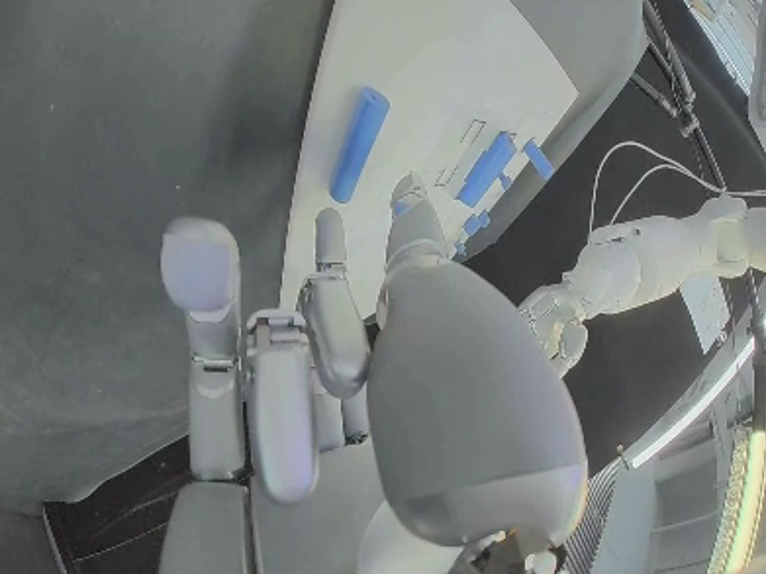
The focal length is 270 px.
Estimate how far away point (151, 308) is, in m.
0.119
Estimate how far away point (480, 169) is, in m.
0.205
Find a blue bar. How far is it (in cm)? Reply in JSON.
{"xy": [367, 118], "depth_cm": 10.8}
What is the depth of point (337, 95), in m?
0.104
